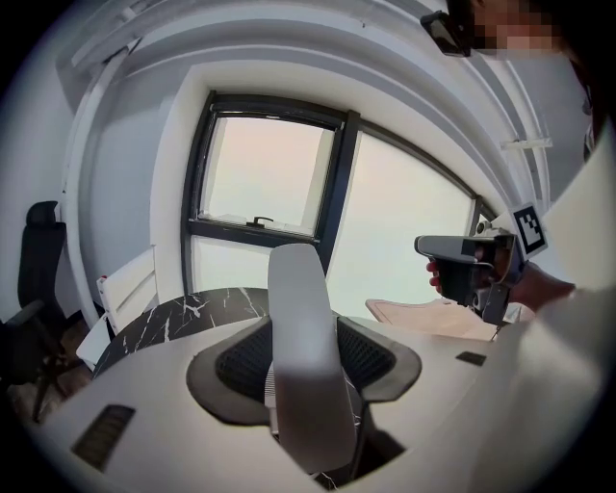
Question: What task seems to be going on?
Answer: Gripping and lifting a long, pale object

Question: Who's farther from the camera here, the white telephone handset seen at (305, 359) or point (415, 192)?
Answer: point (415, 192)

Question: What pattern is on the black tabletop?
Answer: White marble-like veins

Question: Determine whether point (390, 223) is positioned at a distance of less than 40 cm from the camera. Reply YES or NO.
Answer: NO

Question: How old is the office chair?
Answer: I can't tell the chair's age from a photo.

